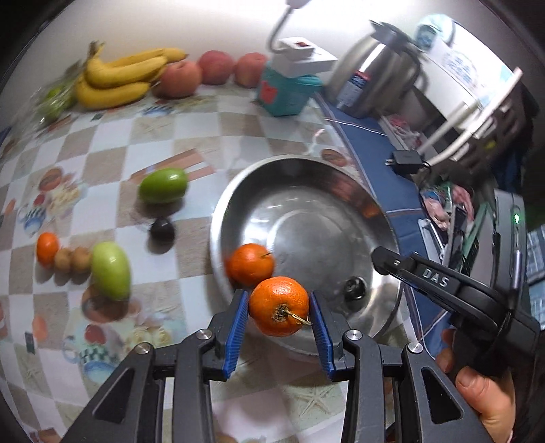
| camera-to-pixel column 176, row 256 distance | 19 cm. |
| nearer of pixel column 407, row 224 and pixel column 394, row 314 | Pixel column 394, row 314. |
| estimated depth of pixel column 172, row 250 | 19 cm. |
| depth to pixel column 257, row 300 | 11 cm. |
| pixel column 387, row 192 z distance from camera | 34 cm. |
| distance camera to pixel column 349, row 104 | 40 cm. |
